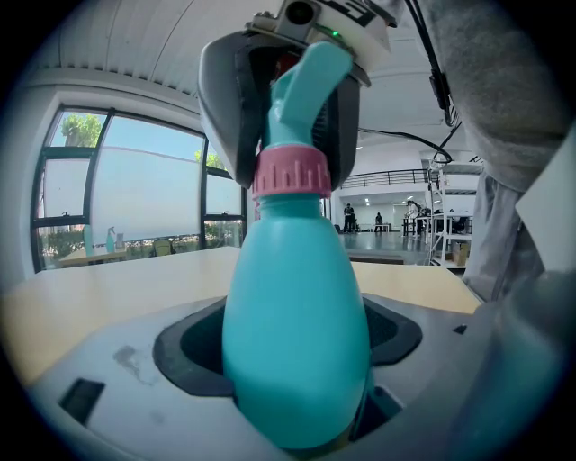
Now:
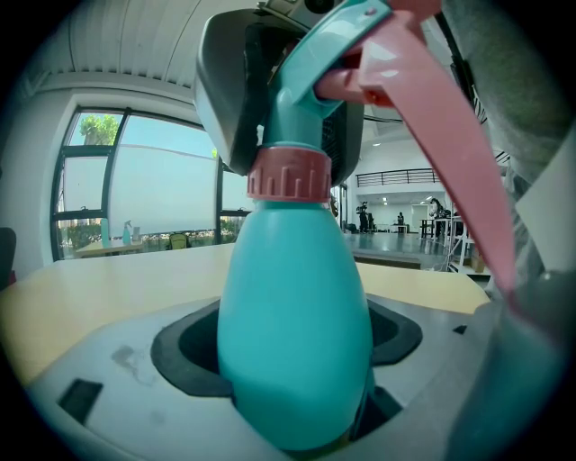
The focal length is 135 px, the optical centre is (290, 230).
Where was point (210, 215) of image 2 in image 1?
[194, 220]
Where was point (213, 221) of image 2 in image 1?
[197, 225]
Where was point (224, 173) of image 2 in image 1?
[208, 176]
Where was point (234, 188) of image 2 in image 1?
[218, 192]
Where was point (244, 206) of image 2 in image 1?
[228, 210]
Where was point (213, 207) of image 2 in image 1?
[197, 211]
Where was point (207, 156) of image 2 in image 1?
[191, 159]
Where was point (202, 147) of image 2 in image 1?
[186, 150]
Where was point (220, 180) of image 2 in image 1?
[204, 184]
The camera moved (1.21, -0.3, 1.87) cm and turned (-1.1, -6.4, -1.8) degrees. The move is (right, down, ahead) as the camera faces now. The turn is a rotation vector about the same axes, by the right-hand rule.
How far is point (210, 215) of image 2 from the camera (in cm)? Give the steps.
Same point in image 1: (194, 220)
Lens distortion: too large to triangulate
Estimated depth: about 219.4 cm
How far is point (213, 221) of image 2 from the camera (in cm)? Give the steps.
Same point in image 1: (197, 225)
Lens distortion: too large to triangulate
Estimated depth: about 224.8 cm
